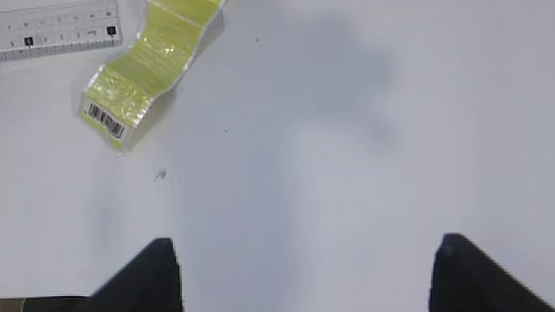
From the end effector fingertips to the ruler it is 29.7cm.
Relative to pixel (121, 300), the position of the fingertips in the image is higher.
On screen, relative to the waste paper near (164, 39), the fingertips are lower.
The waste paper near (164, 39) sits 25.3cm from the gripper's fingertips.
